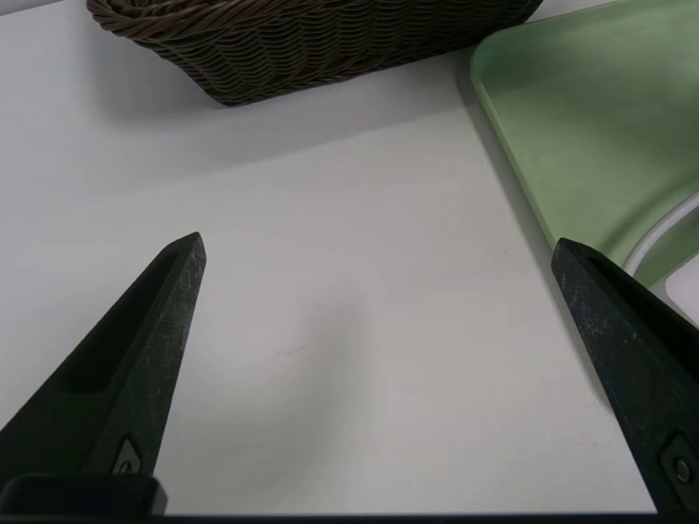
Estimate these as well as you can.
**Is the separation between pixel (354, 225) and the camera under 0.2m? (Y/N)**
N

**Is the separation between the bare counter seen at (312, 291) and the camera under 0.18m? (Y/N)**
N

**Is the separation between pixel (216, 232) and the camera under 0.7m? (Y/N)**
Y

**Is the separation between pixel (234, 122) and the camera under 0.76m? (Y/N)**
Y

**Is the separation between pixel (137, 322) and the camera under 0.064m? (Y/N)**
N

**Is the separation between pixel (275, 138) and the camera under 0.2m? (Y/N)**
N

